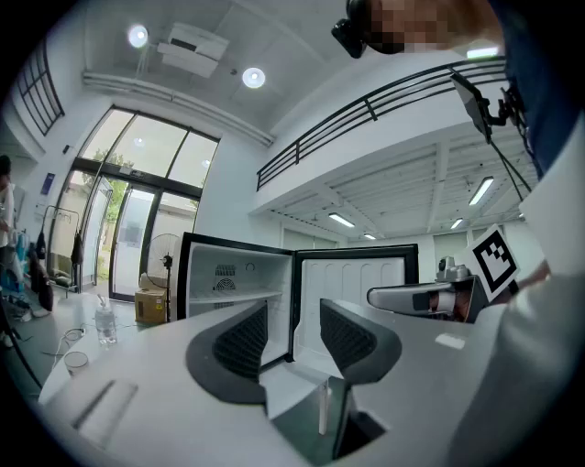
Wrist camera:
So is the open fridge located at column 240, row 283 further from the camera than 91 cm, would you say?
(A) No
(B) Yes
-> (A)
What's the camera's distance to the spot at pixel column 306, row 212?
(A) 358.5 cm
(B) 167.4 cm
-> (A)
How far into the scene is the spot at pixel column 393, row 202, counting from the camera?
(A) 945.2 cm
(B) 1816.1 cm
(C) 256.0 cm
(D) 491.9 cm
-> (C)
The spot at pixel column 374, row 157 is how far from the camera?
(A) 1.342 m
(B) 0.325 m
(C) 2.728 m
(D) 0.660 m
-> (A)
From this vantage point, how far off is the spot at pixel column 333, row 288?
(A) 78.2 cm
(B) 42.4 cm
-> (B)
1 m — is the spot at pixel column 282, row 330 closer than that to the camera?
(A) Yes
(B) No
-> (A)
